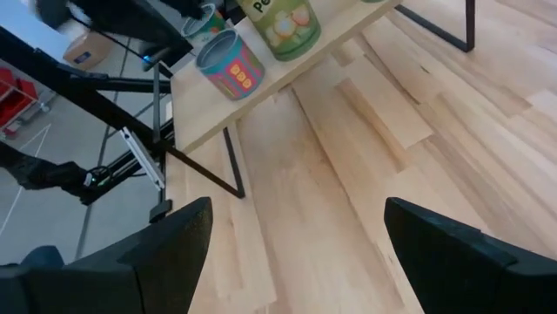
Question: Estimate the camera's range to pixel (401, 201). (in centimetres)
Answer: 10.0 centimeters

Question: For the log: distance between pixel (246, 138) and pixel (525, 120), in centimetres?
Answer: 40.6 centimeters

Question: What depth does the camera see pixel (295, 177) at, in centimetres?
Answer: 43.9 centimeters

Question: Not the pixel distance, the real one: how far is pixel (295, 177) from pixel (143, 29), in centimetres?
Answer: 28.0 centimeters

